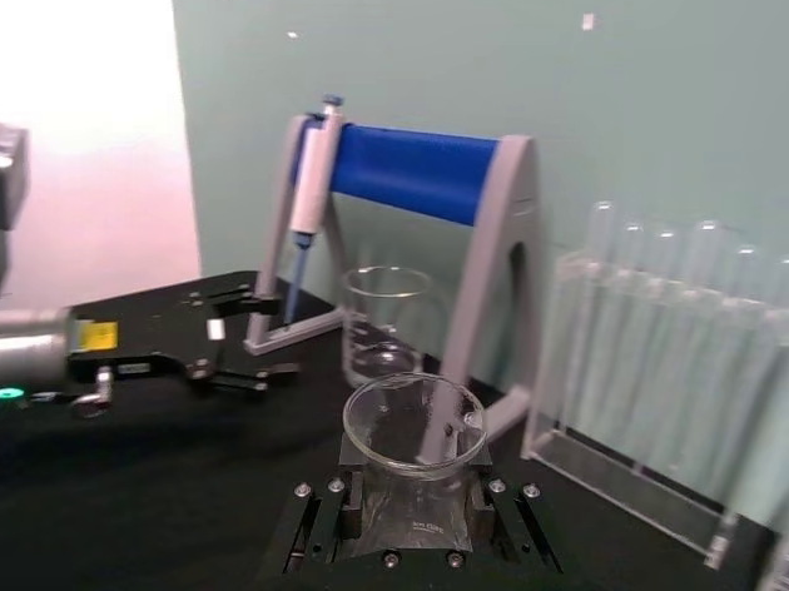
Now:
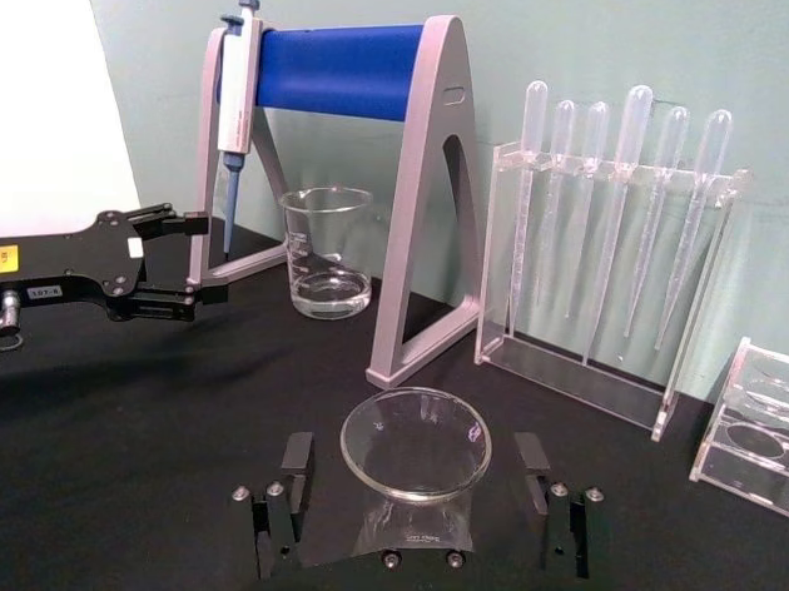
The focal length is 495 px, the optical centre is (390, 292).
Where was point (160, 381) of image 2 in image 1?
[218, 448]
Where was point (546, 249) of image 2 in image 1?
[602, 352]
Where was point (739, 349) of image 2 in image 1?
out of view
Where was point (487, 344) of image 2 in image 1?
[537, 439]
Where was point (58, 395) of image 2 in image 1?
[124, 452]
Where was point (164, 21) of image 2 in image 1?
[247, 96]
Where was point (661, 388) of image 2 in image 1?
[718, 508]
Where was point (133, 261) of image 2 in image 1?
[213, 342]
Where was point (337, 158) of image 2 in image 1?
[398, 236]
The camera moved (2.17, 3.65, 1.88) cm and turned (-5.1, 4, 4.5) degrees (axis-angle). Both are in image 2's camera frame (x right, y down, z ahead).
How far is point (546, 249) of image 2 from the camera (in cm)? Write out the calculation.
Same point in image 1: (602, 352)
Lens distortion: small
Corrected for the turn = (602, 352) rotated by (5.1, -4, -4.5) degrees = (563, 292)
Shift in y = 292 - 249 = 43 px
Pixels from centre = 292 - 292 = 0 px
Depth = (focal length · move down - pixels from centre · move ahead) / shift = (495 · 3.65 - 0 · 1.88) / 43 = (1806.75 - 0) / 43 = 1806.75 / 43 = 42.0 cm
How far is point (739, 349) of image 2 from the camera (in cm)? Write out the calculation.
Same point in image 1: out of view, so can't triangulate
Depth by eye ≈ 32.5 cm
